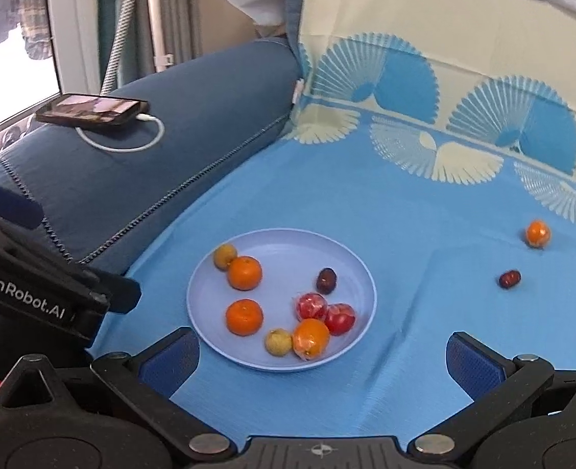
Identify the one closer to the camera: the spot at pixel <25, 252> or the pale lilac plate near <352, 263>.
[A] the spot at pixel <25, 252> [B] the pale lilac plate near <352, 263>

[A] the spot at pixel <25, 252>

Identify the one closer to the camera: the spot at pixel <327, 33> or the spot at pixel <154, 167>.
[A] the spot at pixel <154, 167> [B] the spot at pixel <327, 33>

[A] the spot at pixel <154, 167>

Identify the one closer to the camera: the dark date near <508, 278> or the spot at pixel <535, 93>.
[A] the spot at pixel <535, 93> [B] the dark date near <508, 278>

[B] the dark date near <508, 278>

Identify the one closer to the camera: the spot at pixel <128, 404> or the spot at pixel <350, 278>.
[A] the spot at pixel <350, 278> [B] the spot at pixel <128, 404>

[B] the spot at pixel <128, 404>

Estimate the distance from the camera to the spot at pixel <208, 129>.
[A] 54.8 cm [B] 97.0 cm [C] 171.8 cm

[A] 54.8 cm

So how far is the dark date near <508, 278> from the pale lilac plate near <352, 263>?
[A] 9.6 cm [B] 13.8 cm [C] 19.8 cm

[C] 19.8 cm

What's the spatial distance between the spot at pixel <327, 33> and the spot at pixel <128, 404>?
[A] 39.5 cm [B] 19.9 cm [C] 78.3 cm

[C] 78.3 cm

